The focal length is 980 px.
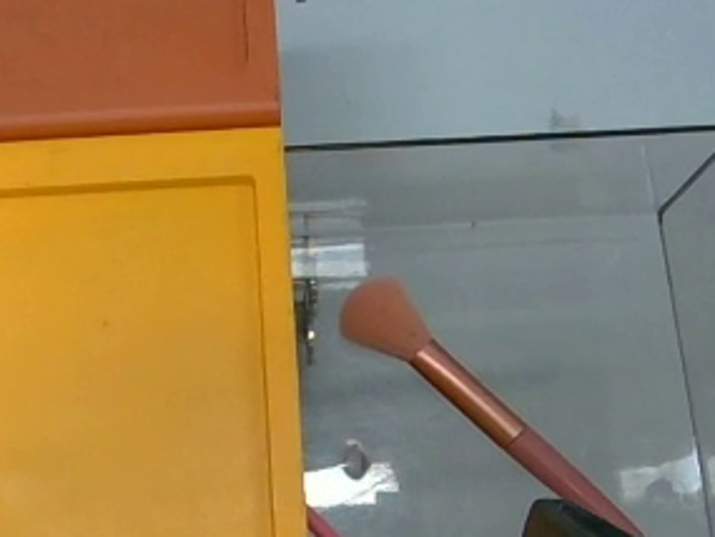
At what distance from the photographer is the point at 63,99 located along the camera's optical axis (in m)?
0.26

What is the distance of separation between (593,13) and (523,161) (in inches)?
10.26

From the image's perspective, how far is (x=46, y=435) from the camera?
233 mm

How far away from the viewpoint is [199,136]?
0.863 ft

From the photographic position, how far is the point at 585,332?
491mm

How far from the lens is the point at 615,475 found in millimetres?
466

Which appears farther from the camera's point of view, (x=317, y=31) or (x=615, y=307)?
(x=317, y=31)

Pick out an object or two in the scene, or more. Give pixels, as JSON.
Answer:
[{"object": "pink brush", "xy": [470, 400]}]

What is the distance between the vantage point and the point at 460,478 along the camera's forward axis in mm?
466

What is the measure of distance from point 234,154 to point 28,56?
0.06 metres

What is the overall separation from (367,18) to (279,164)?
12.22 inches

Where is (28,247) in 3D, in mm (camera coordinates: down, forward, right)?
(-6, 250, -85)

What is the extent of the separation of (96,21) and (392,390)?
0.845ft

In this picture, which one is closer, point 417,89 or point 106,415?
point 106,415

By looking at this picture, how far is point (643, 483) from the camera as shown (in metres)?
0.47

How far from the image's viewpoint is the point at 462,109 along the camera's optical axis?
536mm

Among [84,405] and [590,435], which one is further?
[590,435]

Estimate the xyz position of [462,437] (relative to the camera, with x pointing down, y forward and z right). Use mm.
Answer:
(82, 472, 50)
